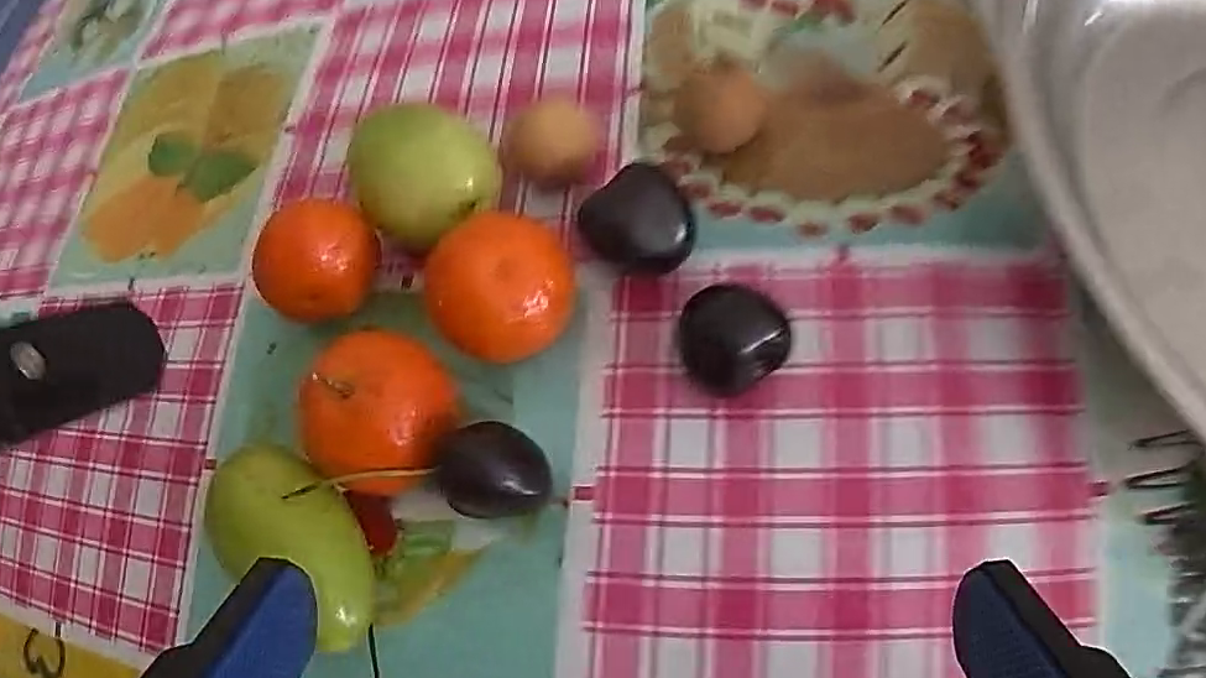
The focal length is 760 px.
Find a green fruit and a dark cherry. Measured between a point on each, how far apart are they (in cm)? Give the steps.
Green fruit: at (257, 506), depth ≈ 16.2 cm
Dark cherry: at (731, 328), depth ≈ 17.1 cm
Gap across the image ≈ 11.9 cm
Depth gap = 17.1 - 16.2 = 0.9 cm
Distance = sqrt(gap across the image^2 + depth gap^2) = sqrt(11.9^2 + 0.9^2) = 11.9 cm
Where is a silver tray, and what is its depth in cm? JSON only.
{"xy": [1199, 60], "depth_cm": 19.1}
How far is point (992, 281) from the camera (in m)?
0.182
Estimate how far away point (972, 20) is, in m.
0.213
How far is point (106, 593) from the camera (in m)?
0.200
